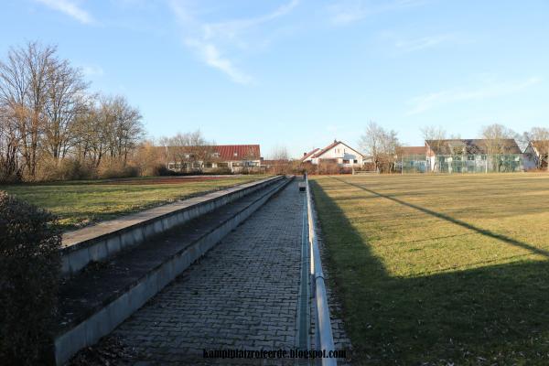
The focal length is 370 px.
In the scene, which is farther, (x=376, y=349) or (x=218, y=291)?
(x=218, y=291)

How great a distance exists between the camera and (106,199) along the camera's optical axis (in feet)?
39.7

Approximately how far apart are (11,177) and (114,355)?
28322 mm

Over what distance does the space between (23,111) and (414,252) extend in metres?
31.8

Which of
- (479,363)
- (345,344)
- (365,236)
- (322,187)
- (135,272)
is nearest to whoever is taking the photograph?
(479,363)

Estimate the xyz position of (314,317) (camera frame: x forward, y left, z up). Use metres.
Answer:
(4.38, -0.47, -1.58)

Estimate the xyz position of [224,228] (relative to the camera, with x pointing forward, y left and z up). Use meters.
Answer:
(9.79, 1.31, -1.19)

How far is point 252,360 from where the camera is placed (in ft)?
11.1

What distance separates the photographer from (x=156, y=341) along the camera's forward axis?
12.3 ft

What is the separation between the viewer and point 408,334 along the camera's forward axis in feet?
12.1

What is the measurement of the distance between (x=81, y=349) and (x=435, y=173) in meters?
79.8

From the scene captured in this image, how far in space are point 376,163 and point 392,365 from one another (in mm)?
78408

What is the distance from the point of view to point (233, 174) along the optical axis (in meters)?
60.5

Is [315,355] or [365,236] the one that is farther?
[365,236]

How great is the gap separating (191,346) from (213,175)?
5413 cm

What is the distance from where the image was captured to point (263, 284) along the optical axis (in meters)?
5.75

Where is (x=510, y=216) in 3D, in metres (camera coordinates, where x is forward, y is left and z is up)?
(11.99, -7.58, -1.07)

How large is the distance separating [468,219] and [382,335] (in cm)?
926

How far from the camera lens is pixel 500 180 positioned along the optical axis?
39.3 meters

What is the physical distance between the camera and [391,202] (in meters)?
17.8

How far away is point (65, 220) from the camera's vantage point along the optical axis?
6.76 metres

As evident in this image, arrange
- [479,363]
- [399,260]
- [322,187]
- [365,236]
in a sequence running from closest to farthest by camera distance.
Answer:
[479,363] → [399,260] → [365,236] → [322,187]

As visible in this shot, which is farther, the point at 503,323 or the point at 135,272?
the point at 135,272
